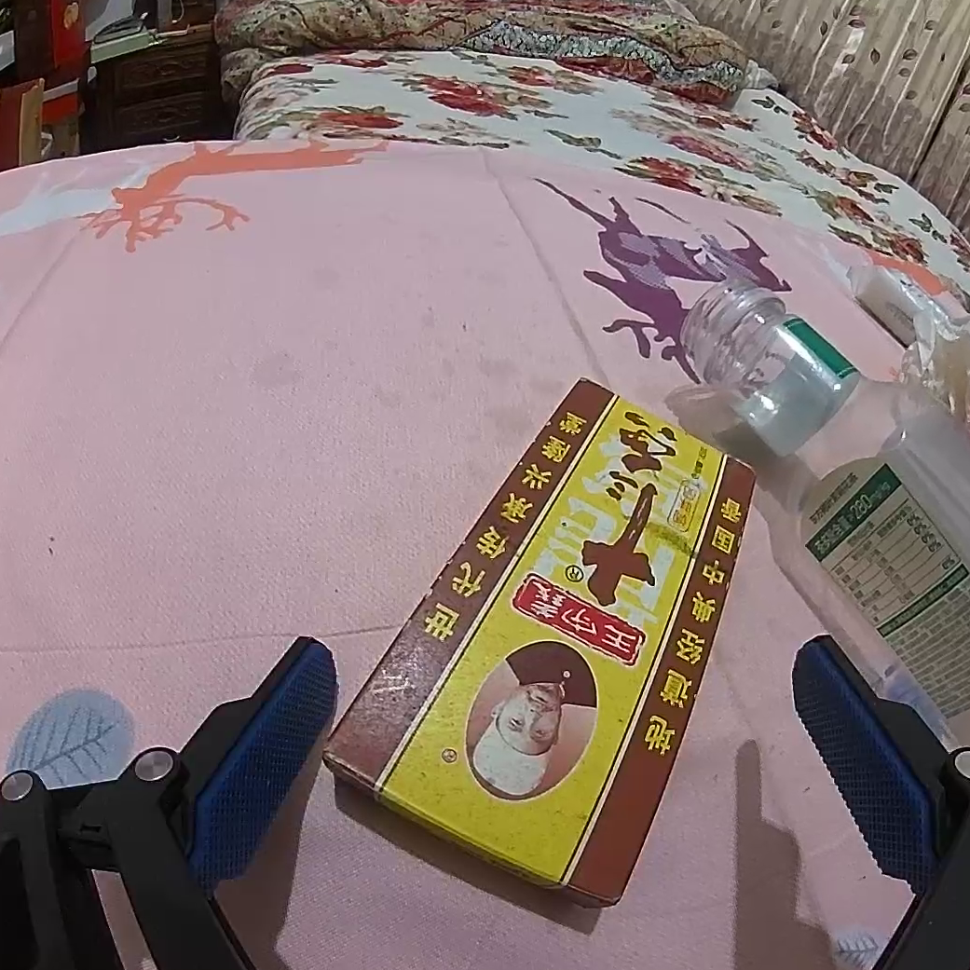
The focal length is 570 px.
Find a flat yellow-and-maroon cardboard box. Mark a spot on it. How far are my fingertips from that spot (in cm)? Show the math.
Where the fingertips would meet: at (567, 641), depth: about 13.1 cm
Flat yellow-and-maroon cardboard box: at (555, 639), depth: about 11.3 cm
Ahead = object depth - fingertip depth = 11.3 - 13.1 = -1.8 cm
Right of the fingertips: about -0.2 cm
Down from the fingertips: about -0.5 cm
Straight-line distance = sqrt(ahead^2 + right^2 + down^2) = sqrt((-1.8)^2 + (-0.2)^2 + (-0.5)^2) = 1.9 cm
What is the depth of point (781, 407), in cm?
17.3
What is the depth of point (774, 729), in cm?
14.0
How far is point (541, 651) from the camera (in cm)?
11.1
